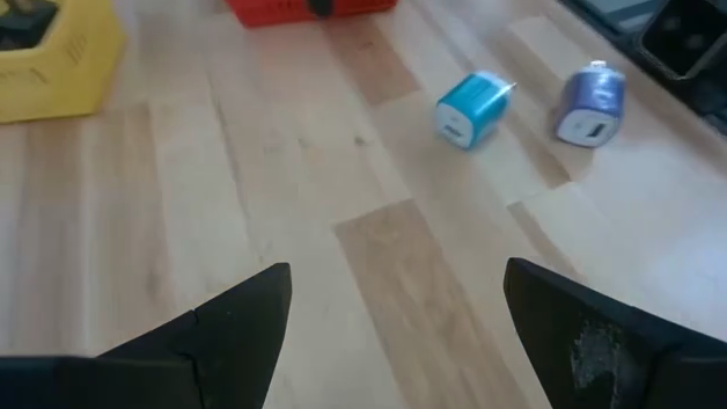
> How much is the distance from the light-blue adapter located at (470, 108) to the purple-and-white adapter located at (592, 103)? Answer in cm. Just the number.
6.5
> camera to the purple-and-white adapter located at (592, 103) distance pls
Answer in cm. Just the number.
19.9
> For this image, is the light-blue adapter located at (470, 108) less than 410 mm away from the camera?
Yes.
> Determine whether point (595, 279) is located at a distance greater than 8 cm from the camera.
Yes.
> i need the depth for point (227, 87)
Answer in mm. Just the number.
264
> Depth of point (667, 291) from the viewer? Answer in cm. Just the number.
17.3
